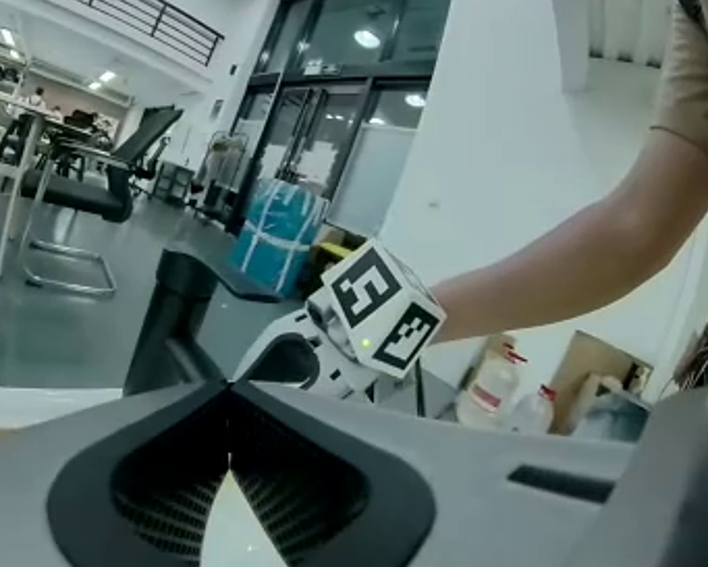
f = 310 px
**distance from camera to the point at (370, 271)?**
The depth is 27 centimetres.

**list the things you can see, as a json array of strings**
["arm", "white cube with black markers", "office chair", "blue wrapped box", "plastic jugs with red caps", "cardboard", "glass doors", "railing", "ceiling lights"]

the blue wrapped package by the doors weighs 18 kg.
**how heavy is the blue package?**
18 kg

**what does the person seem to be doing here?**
someone seems to be operating a hand-held device with a marker cube on it.

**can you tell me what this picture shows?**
a tilted view of a bright indoor workspace, with a person's arm reaching in beside a cube covered in black and white markers, and an office chair, a blue package and some plastic jugs behind.

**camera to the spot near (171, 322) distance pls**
Its depth is about 18 centimetres.

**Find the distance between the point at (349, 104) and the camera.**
369 centimetres from the camera.

